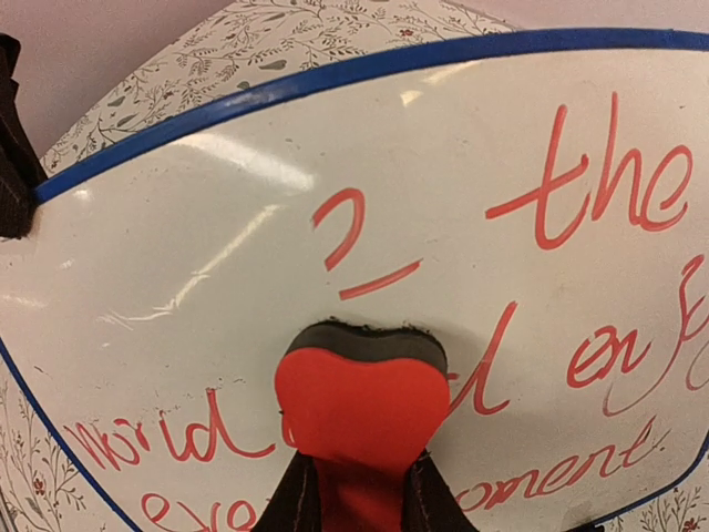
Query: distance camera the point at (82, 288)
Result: 90 millimeters
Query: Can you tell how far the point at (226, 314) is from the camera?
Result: 92 millimeters
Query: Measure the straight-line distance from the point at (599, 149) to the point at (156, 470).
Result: 178 millimeters
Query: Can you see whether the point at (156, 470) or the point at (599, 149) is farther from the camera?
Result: The point at (156, 470)
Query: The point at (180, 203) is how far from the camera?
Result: 82 millimeters
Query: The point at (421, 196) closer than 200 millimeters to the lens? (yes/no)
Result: Yes
